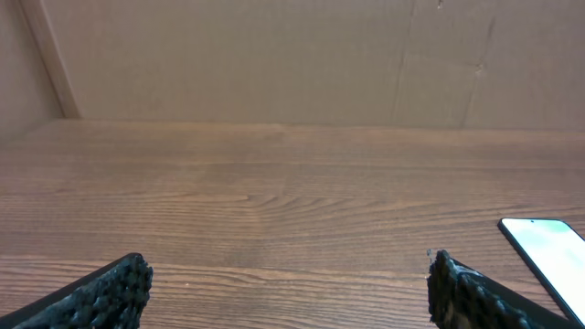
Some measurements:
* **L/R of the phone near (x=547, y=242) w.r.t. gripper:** Right.
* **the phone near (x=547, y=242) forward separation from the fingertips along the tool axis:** 7.2 inches.
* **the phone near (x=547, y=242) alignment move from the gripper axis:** Right 11.0 inches, down 5.8 inches.
